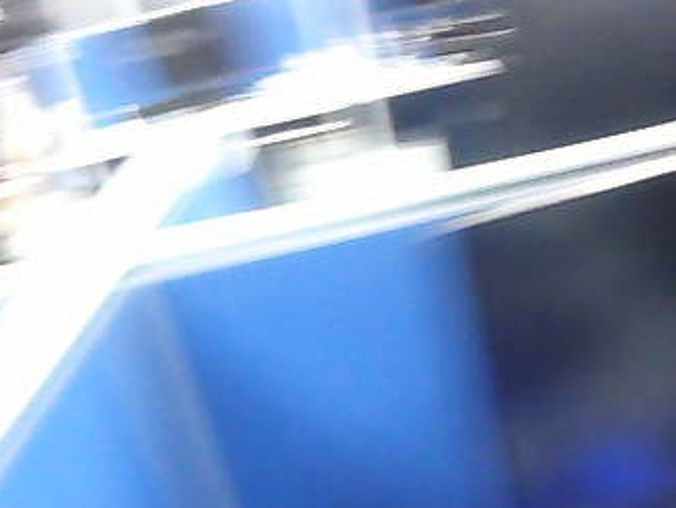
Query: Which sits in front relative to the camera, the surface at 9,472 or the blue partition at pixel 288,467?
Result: The surface at 9,472.
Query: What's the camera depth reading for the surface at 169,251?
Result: Around 69.7 centimeters.
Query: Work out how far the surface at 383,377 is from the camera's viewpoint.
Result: Around 72.2 centimeters.
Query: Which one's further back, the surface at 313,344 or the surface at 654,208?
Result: The surface at 313,344.
